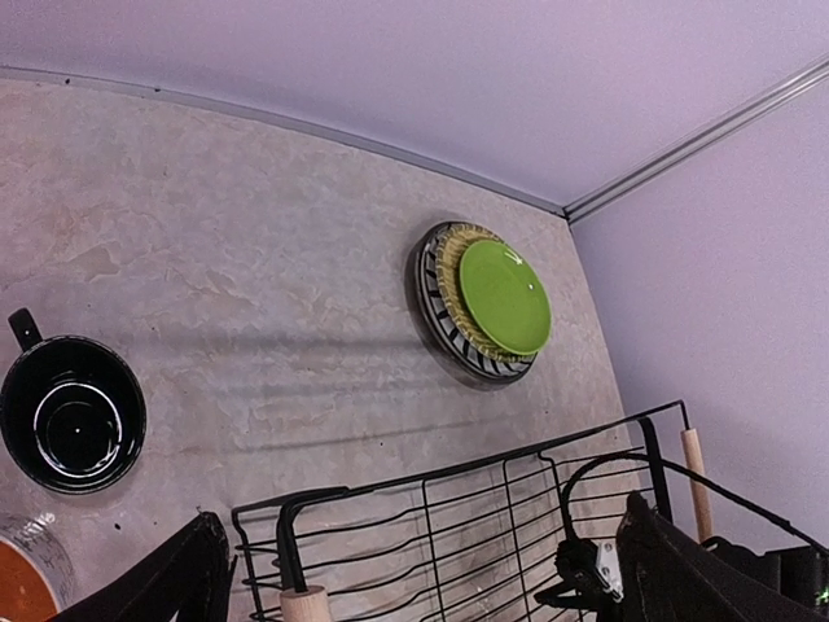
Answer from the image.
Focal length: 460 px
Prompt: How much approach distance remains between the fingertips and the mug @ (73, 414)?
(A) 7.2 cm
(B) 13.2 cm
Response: (B) 13.2 cm

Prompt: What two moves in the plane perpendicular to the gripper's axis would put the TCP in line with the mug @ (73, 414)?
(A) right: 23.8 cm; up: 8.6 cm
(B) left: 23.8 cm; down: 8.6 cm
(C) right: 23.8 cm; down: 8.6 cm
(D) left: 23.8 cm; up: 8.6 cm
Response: (B) left: 23.8 cm; down: 8.6 cm

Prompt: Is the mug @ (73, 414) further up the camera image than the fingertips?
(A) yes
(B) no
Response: (A) yes

